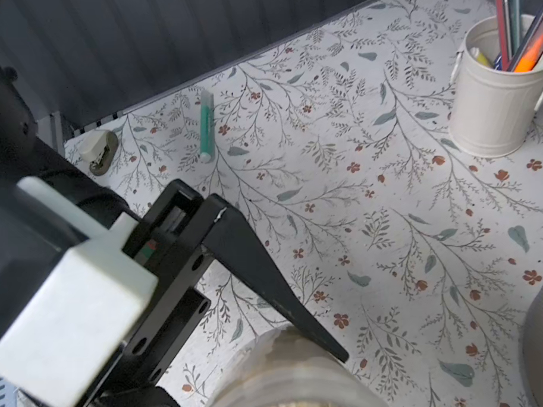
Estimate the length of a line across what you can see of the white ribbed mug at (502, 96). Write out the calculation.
True size ≈ 9.9 cm
Edges: (453, 70), (534, 114)
Size in pixels = sqrt((534 - 453)^2 + (114 - 70)^2) = 92 px
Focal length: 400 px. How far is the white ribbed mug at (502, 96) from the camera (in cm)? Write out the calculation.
Distance from the camera = focal length * true size / size in pixels = 400 * 9.9 / 92 = 43.0 cm
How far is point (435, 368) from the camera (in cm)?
38.7
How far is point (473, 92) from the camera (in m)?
0.43
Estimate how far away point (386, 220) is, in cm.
47.6
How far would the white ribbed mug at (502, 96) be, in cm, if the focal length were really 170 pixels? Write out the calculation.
Distance from the camera = focal length * true size / size in pixels = 170 * 9.9 / 92 = 18.3 cm
